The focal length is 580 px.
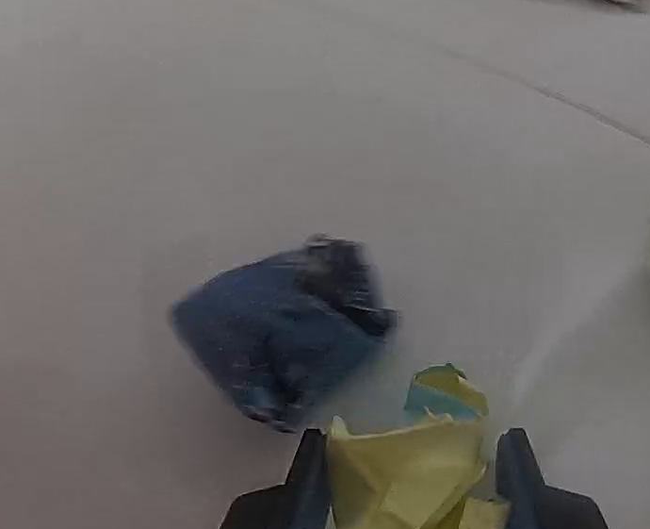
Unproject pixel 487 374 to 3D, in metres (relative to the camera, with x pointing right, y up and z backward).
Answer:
(0.041, -0.028, -0.142)

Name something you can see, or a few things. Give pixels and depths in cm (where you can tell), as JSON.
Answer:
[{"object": "crumpled yellow paper ball", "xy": [419, 521], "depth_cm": 10.2}, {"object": "crumpled dark blue paper", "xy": [287, 326]}, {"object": "round white table", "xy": [188, 133], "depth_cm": 20.5}]

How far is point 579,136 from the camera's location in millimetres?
167

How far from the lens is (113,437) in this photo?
16.0cm

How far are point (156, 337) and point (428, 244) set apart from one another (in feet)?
0.281

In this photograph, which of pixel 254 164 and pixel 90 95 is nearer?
pixel 254 164

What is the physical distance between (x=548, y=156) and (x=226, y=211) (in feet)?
0.338

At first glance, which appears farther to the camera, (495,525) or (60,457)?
(60,457)

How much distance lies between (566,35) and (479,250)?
0.097m

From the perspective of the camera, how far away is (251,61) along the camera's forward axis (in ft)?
0.707

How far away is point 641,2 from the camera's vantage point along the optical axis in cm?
18.8

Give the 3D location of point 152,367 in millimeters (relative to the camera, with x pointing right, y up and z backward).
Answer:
(-53, -30, -167)

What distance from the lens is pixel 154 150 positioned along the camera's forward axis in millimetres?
206

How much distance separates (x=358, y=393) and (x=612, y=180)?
99 millimetres

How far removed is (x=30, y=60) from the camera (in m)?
0.263

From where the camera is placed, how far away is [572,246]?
0.499 ft

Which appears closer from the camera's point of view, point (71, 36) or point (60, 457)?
point (60, 457)

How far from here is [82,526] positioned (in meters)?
0.150
